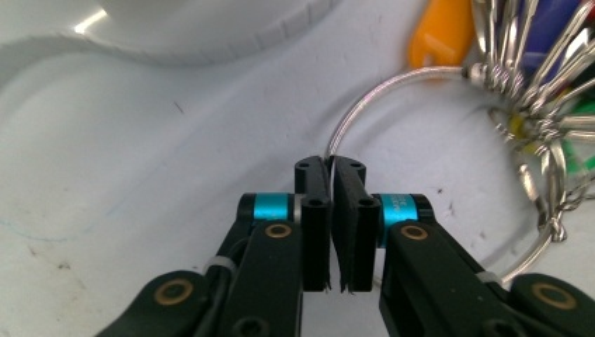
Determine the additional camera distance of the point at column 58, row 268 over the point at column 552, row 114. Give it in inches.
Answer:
0.8 inches
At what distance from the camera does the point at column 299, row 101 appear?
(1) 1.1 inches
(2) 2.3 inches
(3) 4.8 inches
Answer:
(3)
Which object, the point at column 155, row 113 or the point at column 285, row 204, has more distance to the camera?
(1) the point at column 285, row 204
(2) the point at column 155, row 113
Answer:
(2)
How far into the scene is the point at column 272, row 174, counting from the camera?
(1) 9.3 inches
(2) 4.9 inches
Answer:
(2)
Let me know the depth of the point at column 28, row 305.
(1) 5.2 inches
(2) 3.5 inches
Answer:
(1)
